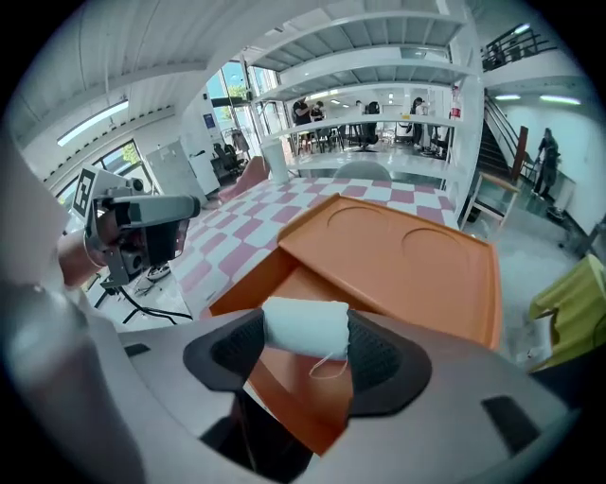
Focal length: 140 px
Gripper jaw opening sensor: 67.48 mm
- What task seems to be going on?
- A gripper is putting a roll of white thread into, or taking it out of, an orange box.
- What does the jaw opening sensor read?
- The jaw opening sensor reads 67.48 mm.
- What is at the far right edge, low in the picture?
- Yellow-green cloth
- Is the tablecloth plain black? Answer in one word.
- No
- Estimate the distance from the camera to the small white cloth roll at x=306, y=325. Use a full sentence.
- The camera sees the small white cloth roll at x=306, y=325 at a depth of 3 inches.
